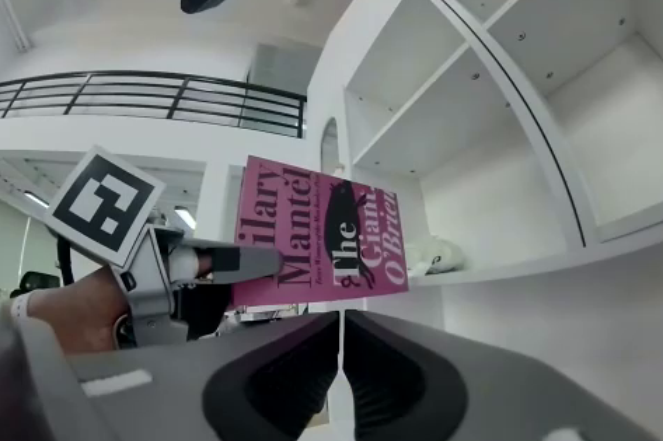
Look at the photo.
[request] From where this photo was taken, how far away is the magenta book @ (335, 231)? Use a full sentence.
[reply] The depth of the magenta book @ (335, 231) is 0.258m.
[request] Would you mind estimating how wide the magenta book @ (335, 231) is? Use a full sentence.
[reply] The magenta book @ (335, 231) measures 0.155m across.
